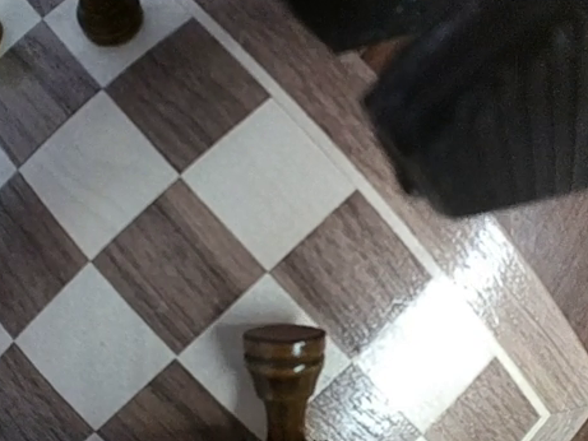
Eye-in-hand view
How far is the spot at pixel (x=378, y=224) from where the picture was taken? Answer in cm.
Somewhere near 10.5 centimeters.
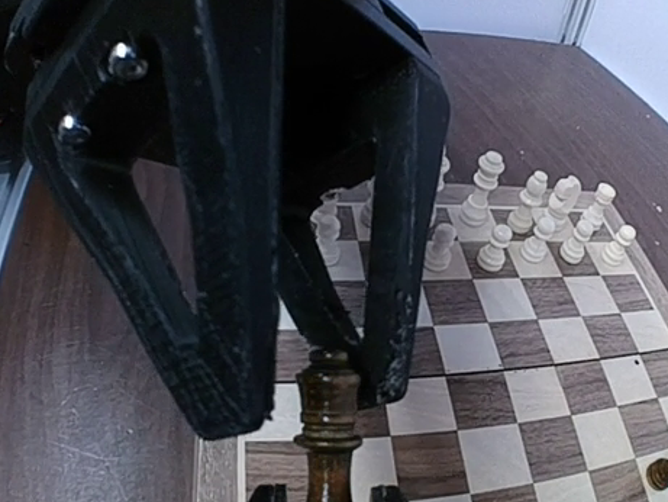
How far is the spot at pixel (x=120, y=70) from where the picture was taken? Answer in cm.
Somewhere near 7.3 centimeters.
